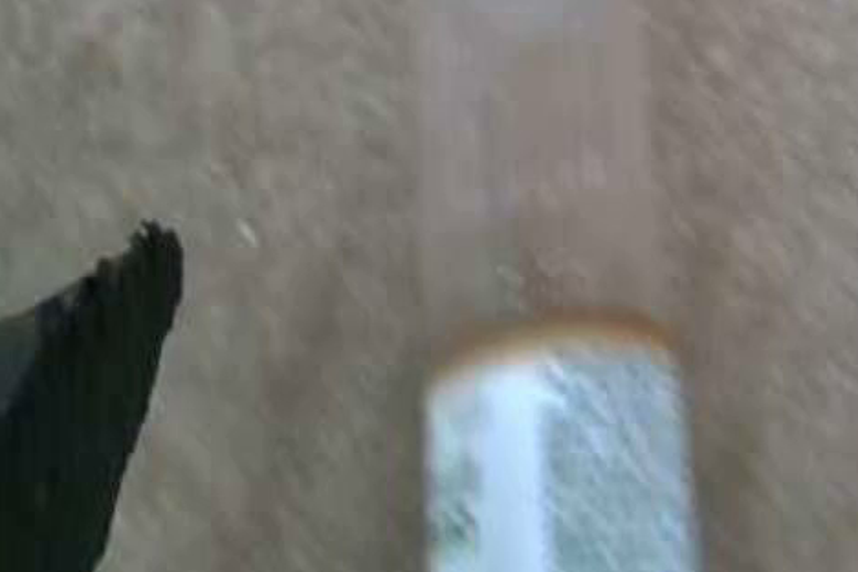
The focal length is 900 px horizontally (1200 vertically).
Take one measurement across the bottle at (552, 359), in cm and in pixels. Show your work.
Actual size ≈ 4.6 cm
Opposite edges: (430, 373), (671, 346)
Apparent size = √((671 − 430)² + (373 − 346)²) = 243 px
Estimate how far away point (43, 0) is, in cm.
25.2
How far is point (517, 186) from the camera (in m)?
0.219
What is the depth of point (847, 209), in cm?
21.7
